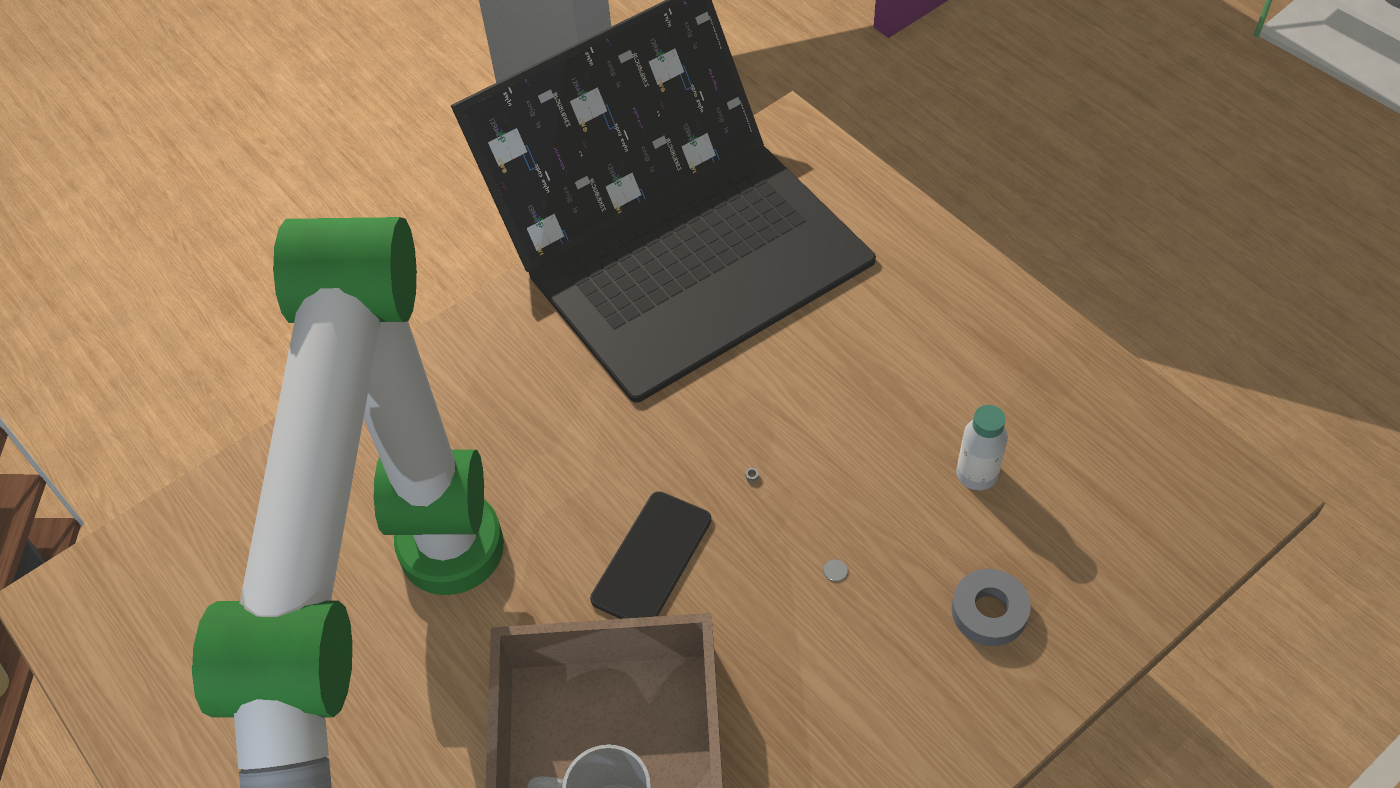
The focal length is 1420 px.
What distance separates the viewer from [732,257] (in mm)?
1607

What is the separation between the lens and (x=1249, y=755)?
204.6cm

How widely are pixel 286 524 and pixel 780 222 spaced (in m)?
0.805

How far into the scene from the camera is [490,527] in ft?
4.573

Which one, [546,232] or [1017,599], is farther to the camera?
[546,232]

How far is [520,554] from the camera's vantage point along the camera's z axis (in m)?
1.415

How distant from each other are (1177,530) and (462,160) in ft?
5.817

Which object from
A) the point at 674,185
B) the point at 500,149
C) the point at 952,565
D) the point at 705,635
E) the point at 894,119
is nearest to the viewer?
the point at 705,635

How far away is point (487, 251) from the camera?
8.694ft

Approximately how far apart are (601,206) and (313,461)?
702mm

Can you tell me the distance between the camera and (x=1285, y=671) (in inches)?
83.32

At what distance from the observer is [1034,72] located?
2862 millimetres

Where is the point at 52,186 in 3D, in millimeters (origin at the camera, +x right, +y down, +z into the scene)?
(-1269, -407, 2791)

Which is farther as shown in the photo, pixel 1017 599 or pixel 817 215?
pixel 817 215

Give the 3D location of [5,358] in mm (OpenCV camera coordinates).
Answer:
(-1244, -64, 2551)

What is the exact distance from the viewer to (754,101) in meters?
2.847

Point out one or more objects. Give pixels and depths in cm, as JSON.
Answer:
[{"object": "laptop", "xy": [653, 197], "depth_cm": 165.8}, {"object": "phone", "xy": [651, 558], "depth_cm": 139.7}]

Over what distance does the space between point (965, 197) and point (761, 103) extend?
462mm
